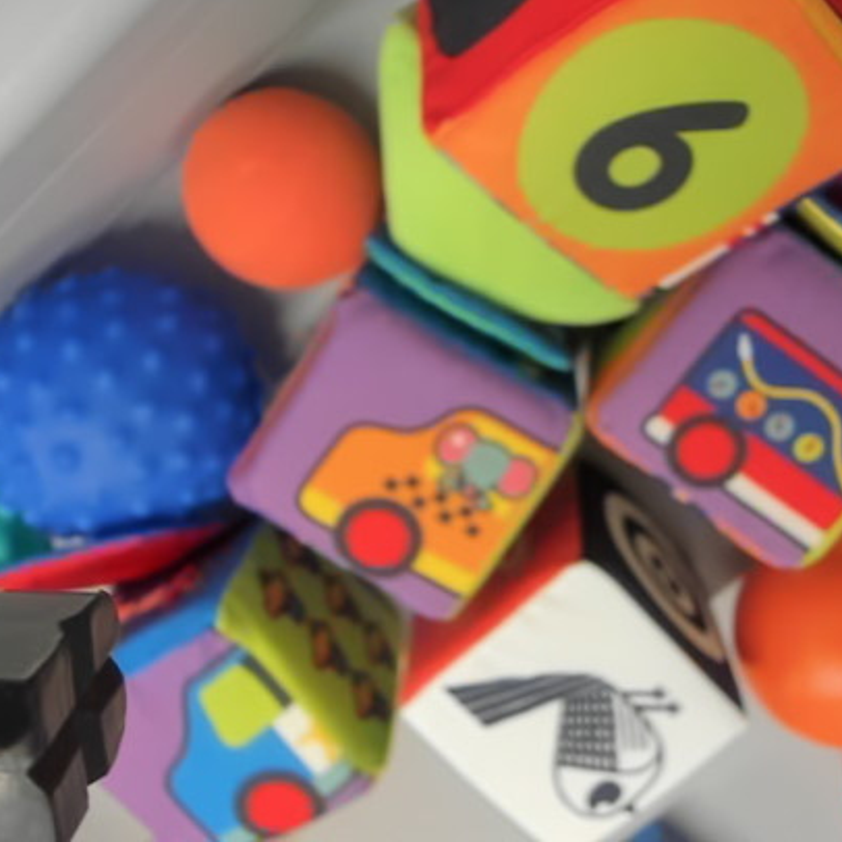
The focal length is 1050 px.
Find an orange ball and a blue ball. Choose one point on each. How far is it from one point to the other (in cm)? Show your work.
Orange ball: at (283, 193), depth ≈ 30.0 cm
Blue ball: at (108, 401), depth ≈ 29.3 cm
Difference across the image ≈ 7.4 cm
Depth difference = 30.0 - 29.3 = 0.7 cm
Straight-line distance = sqrt(difference across the image^2 + depth difference^2) = sqrt(7.4^2 + 0.7^2) = 7.4 cm
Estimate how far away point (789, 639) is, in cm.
33.5
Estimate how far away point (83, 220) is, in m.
0.321
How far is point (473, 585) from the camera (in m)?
0.306
